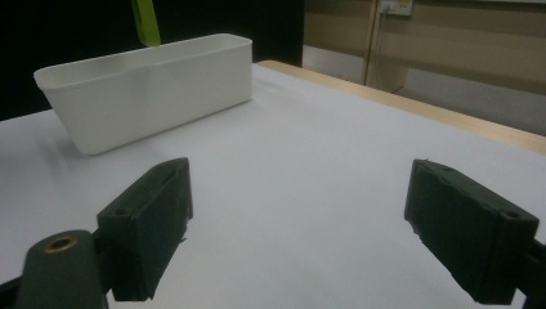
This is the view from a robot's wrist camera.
Input: Guess how far the white plastic tub is from the lens.
Options: 32.0 inches | 20.6 inches | 49.7 inches | 13.3 inches
Output: 13.3 inches
Input: I need the length of the white plastic tub.
Options: 9.9 inches | 4.7 inches
Output: 9.9 inches
